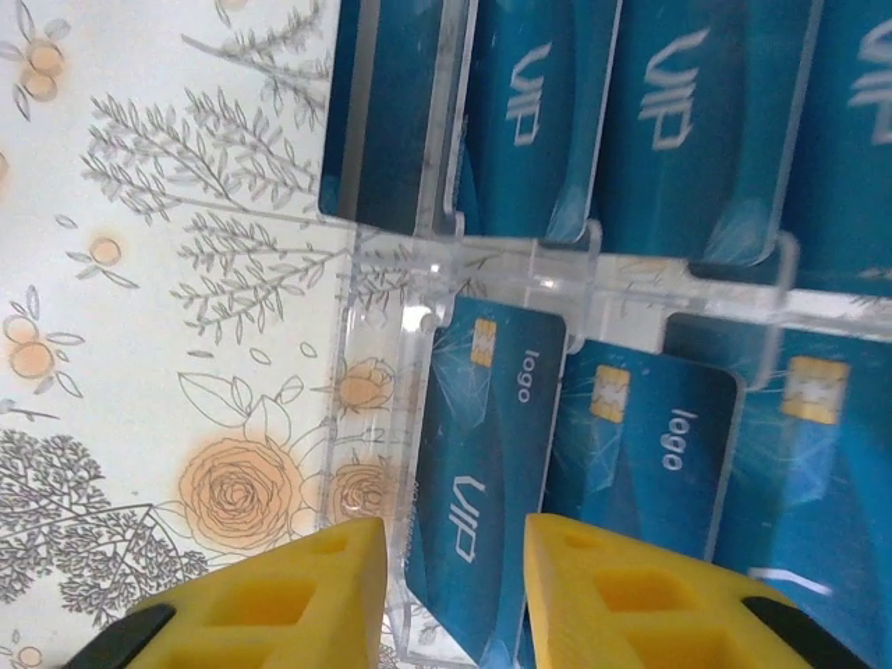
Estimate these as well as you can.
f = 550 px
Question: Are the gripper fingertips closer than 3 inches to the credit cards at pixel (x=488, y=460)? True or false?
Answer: true

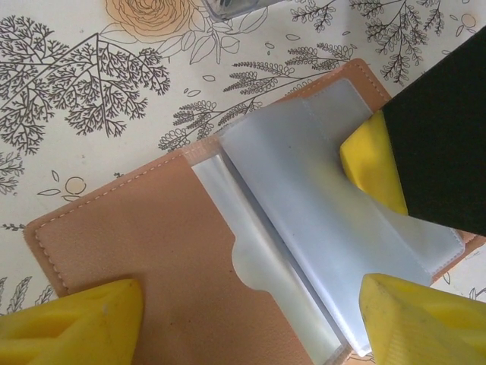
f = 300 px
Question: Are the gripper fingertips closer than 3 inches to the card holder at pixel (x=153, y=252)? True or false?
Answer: true

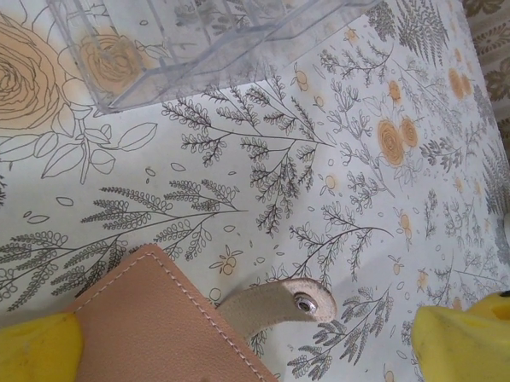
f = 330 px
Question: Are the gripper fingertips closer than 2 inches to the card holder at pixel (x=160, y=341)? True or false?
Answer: true

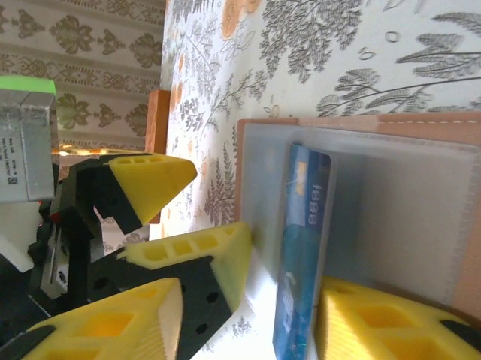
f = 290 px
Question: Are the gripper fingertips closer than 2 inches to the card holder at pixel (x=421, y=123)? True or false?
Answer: false

